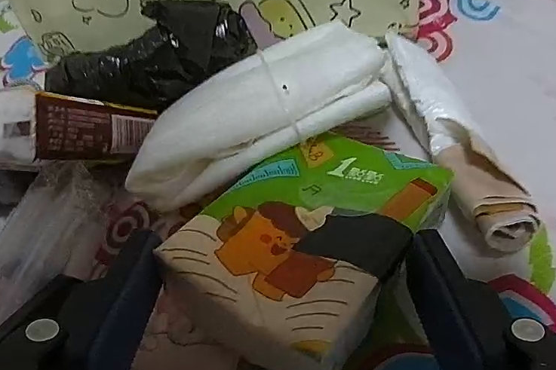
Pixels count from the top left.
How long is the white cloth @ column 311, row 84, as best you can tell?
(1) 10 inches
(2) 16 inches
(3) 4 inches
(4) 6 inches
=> (3) 4 inches
